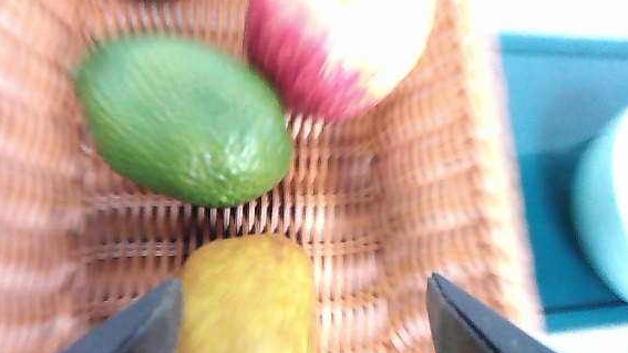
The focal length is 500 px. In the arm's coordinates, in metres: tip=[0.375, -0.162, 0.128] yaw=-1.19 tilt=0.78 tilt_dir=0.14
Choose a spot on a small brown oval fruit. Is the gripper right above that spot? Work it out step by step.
Small brown oval fruit: pixel (243, 330)
Where the gripper would land: (275, 315)
Gap right in the image: about -0.010 m
Gap up in the image: about -0.004 m
Image right, in the arm's axes = (cos(yaw), sin(yaw)) = (cos(-1.19), sin(-1.19)) = (0.372, -0.928)
Image up, in the arm's axes = (-sin(yaw), cos(yaw)) = (0.928, 0.372)
Move = gap right * image right + gap up * image up = -0.010 * (0.372, -0.928) + (-0.004) * (0.928, 0.372) = (-0.007, 0.008) m
Goal = tip + move = (0.375, -0.162) + (-0.007, 0.008) = (0.368, -0.154) m
Length of the move = sqrt((-0.007)^2 + 0.008^2) = 0.011 m
Lined up (within 0.02 m)? 0.011 < 0.02, so yes
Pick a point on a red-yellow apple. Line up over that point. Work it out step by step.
Red-yellow apple: pixel (343, 10)
Where the gripper would land: (275, 315)
Gap right in the image: about 0.017 m
Gap up in the image: about 0.101 m
Image right, in the arm's axes = (cos(yaw), sin(yaw)) = (cos(-1.19), sin(-1.19)) = (0.372, -0.928)
Image up, in the arm's axes = (-sin(yaw), cos(yaw)) = (0.928, 0.372)
Move = gap right * image right + gap up * image up = 0.017 * (0.372, -0.928) + 0.101 * (0.928, 0.372) = (0.100, 0.022) m
Goal = tip + move = (0.375, -0.162) + (0.100, 0.022) = (0.475, -0.140) m
Length of the move = sqrt(0.100^2 + 0.022^2) = 0.102 m
Already lined up (within 0.02 m)? 0.102 >= 0.02, so no
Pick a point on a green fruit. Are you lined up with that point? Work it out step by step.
Green fruit: pixel (183, 120)
Where the gripper would land: (275, 315)
Gap right in the image: about -0.035 m
Gap up in the image: about 0.065 m
Image right, in the arm's axes = (cos(yaw), sin(yaw)) = (cos(-1.19), sin(-1.19)) = (0.372, -0.928)
Image up, in the arm's axes = (-sin(yaw), cos(yaw)) = (0.928, 0.372)
Move = gap right * image right + gap up * image up = -0.035 * (0.372, -0.928) + 0.065 * (0.928, 0.372) = (0.047, 0.057) m
Goal = tip + move = (0.375, -0.162) + (0.047, 0.057) = (0.422, -0.105) m
Length of the move = sqrt(0.047^2 + 0.057^2) = 0.074 m
Lined up (within 0.02 m)? 0.074 >= 0.02, so no
